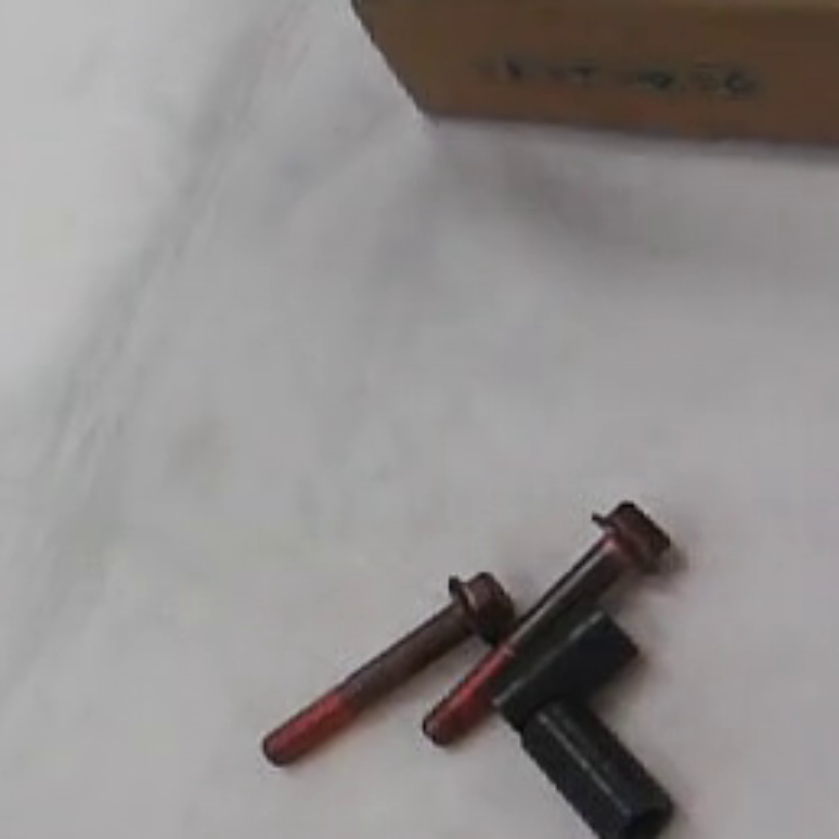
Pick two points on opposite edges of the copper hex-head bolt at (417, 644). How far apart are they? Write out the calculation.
True size ≈ 7.2 cm
Edges: (267, 735), (504, 592)
Apparent size = √((504 - 267)² + (735 - 592)²) = 277 px
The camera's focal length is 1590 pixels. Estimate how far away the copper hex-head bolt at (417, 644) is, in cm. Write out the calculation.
Distance = focal length · true size / apparent size = 1590 · 7.2 / 277 = 41.3 cm
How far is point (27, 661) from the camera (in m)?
0.479
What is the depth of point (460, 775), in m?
0.387
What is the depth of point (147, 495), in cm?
48.2
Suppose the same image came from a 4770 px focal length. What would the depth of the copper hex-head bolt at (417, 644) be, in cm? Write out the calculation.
Distance = focal length · true size / apparent size = 4770 · 7.2 / 277 = 124.0 cm
